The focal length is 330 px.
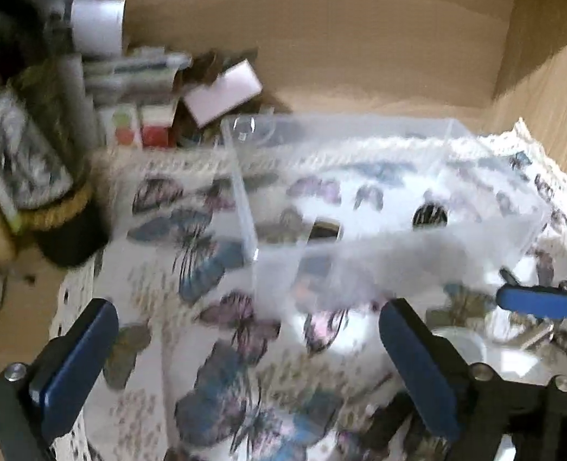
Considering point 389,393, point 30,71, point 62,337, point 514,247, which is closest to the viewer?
point 62,337

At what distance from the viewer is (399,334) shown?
0.10 m

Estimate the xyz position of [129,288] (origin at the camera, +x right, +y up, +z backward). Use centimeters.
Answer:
(-11.2, -4.4, -22.5)

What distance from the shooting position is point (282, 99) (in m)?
0.40

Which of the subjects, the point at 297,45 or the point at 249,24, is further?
the point at 297,45

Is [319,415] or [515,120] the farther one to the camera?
[515,120]

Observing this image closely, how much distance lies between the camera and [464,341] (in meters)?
0.16

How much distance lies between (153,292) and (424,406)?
0.657 ft

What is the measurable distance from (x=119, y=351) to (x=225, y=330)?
7.2 cm

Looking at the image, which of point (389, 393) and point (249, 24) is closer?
point (389, 393)

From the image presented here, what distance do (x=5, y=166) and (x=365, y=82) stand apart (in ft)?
1.36

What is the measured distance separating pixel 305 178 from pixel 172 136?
0.461ft

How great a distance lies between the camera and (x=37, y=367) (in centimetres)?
6.3

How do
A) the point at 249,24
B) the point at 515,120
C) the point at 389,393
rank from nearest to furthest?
the point at 389,393, the point at 249,24, the point at 515,120

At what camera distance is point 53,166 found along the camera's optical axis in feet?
0.59

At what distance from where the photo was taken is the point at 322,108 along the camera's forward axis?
41.8 centimetres

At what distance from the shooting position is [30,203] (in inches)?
7.16

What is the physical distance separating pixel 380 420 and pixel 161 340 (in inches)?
5.78

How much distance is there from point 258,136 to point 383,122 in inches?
5.01

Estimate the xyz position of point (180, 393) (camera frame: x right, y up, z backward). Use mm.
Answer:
(-58, -98, -173)

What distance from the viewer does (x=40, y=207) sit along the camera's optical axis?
18.8 cm

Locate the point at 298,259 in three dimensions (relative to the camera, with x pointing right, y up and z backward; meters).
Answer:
(0.008, -0.015, -0.176)

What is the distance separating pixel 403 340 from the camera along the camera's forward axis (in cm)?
9.5
